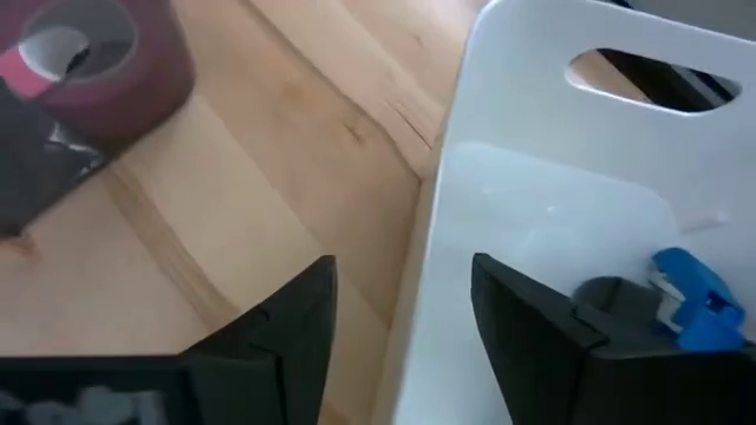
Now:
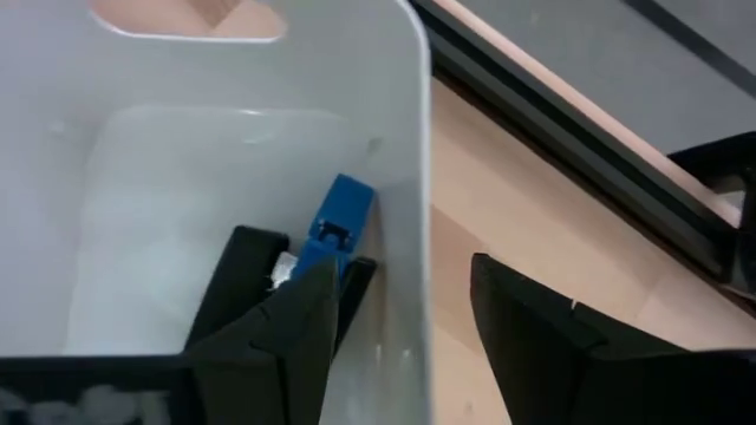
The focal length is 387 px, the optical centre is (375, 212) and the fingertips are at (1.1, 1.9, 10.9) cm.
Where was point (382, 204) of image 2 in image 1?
[729, 285]
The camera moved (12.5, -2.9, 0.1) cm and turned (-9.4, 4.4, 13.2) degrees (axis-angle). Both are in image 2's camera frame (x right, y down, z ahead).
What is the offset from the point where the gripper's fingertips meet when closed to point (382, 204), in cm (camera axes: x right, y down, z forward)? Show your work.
Same point in image 1: (729, 285)
Lens distortion: small
Corrected for the turn = (729, 285) rotated by (9.4, -4.4, -13.2) degrees = (678, 145)
Disparity in x = 678 - 382 = 296 px
Pixels from centre = 678 - 375 = 303 px
Depth = (focal length * move right - pixels from centre * move ahead) / disparity = (387 * 12.5 - 303 * 0.1) / 296 = (4837.5 - 30.3) / 296 = 4807.2 / 296 = 16.2 cm
Right of the camera = (x - centre x) * depth / focal length = (382 - 375) * 16.2 / 387 = 0.3 cm
Down from the camera = (y - centre y) * depth / focal length = (204 - 212) * 16.2 / 387 = -0.3 cm
Offset = (right, down, depth) - fingertips = (0.3, -0.3, 16.2) - (1.1, 1.9, 10.9) = (-0.8, -2.2, 5.3) cm
Would the fingertips close on that exact spot? no
